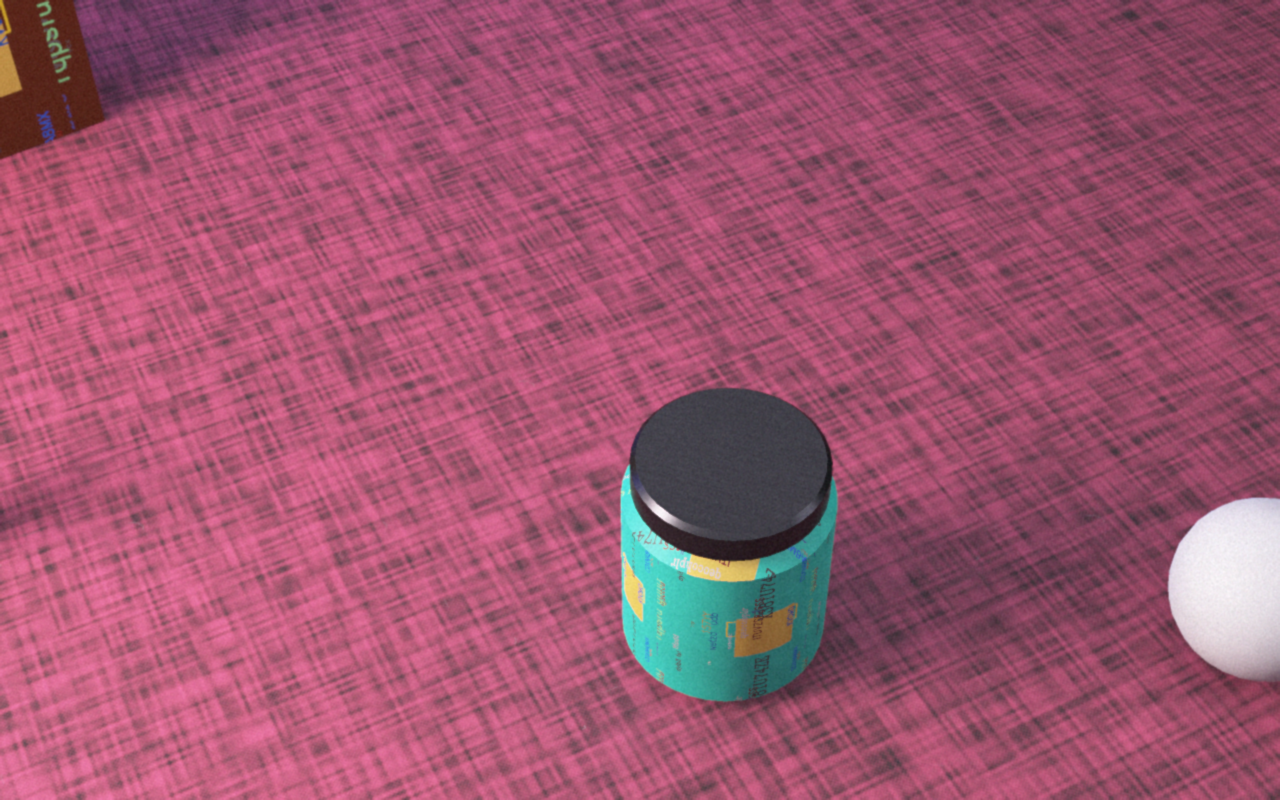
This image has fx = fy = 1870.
Q: Which one's nearer, the surface at (873, 634) or the surface at (37, 81)?
1. the surface at (873, 634)
2. the surface at (37, 81)
A: 1
Q: Would the surface at (768, 658) be farther from the viewpoint than the surface at (14, 43)?
1. Yes
2. No
A: 2
Q: distance from camera to the jar located at (727, 543)?
1. 43.2 cm
2. 88.5 cm
3. 61.8 cm
4. 30.2 cm
A: 3
